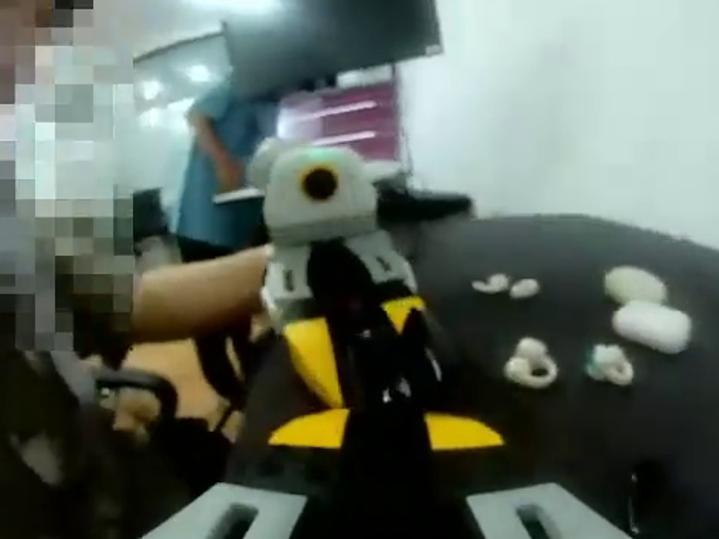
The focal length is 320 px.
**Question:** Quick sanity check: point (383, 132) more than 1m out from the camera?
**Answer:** no

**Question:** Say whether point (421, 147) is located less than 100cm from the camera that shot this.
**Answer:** no

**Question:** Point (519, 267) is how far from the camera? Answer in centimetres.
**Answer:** 32.9cm

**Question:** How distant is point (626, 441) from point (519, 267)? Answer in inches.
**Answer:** 10.3in

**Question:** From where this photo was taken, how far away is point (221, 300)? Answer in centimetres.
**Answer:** 29.7cm

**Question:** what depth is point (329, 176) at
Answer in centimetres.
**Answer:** 20.1cm

